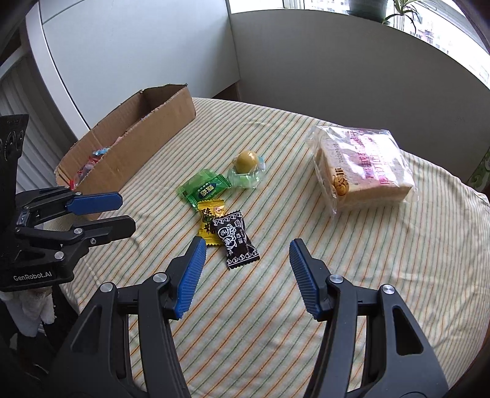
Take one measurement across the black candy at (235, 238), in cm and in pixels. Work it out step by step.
True size ≈ 5.1 cm
Opposite edges: (226, 214), (245, 265)
Size in pixels = √((245 - 226)² + (265 - 214)²) = 54 px
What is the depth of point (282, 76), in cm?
61.1
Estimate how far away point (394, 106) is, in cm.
43.7
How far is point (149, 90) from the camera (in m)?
0.32
